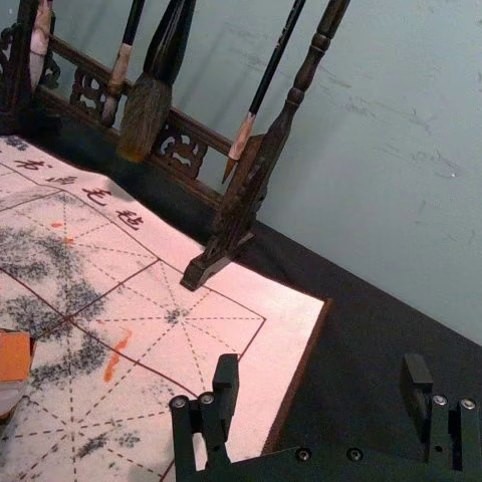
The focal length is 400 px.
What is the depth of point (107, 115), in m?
0.337
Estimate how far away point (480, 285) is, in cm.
43.8
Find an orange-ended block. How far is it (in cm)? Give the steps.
Position in the image: (13, 364)
Edge pixels: (13, 333), (13, 381)
Size in pixels = 381 - 333 = 48 px
Physical size ≈ 1.6 cm
Depth = focal length × physical size / size in pixels = 400 × 1.6 / 48 = 13.3 cm
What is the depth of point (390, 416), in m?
0.289
